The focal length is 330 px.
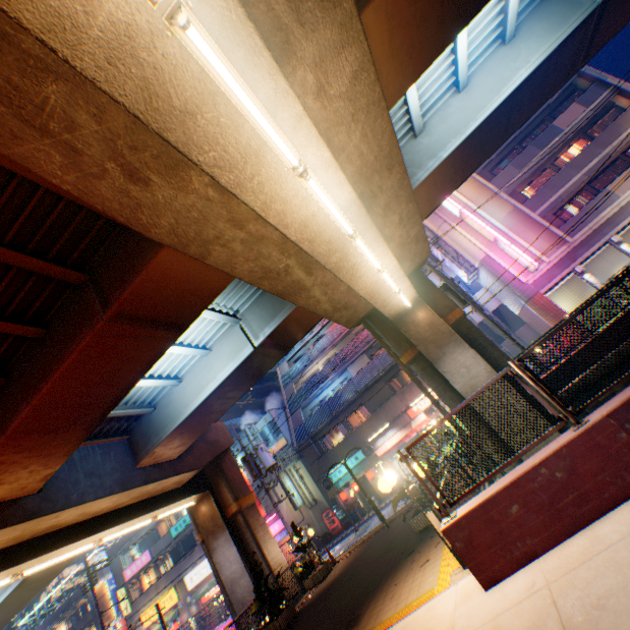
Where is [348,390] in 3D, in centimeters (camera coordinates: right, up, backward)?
(289, -649, -2784)

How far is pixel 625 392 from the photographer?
475 centimetres

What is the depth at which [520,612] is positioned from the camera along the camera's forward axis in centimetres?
392

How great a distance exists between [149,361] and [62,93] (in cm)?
645

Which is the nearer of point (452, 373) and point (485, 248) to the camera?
point (452, 373)

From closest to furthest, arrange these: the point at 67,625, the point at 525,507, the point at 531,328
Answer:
the point at 525,507, the point at 531,328, the point at 67,625

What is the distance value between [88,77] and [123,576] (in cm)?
4819

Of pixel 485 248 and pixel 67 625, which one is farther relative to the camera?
pixel 67 625

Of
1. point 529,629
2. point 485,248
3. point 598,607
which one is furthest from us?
point 485,248

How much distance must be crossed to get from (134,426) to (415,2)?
51.7 ft

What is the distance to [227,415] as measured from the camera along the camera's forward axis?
5676 centimetres

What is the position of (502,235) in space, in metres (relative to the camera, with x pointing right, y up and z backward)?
(14.51, 6.12, -25.26)

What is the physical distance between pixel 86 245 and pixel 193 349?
5410mm

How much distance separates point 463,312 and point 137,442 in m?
14.4

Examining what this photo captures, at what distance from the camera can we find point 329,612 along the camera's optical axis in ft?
30.6

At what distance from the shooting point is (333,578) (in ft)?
42.0

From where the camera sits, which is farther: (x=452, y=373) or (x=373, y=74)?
(x=452, y=373)

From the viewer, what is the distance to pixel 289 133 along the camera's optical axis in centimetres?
453

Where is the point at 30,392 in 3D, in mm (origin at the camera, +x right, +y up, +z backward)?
(-6603, -1801, -7544)

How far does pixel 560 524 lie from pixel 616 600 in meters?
1.58

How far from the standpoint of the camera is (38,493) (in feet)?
32.6

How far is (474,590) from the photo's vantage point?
503 cm

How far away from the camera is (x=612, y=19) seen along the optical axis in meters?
9.89
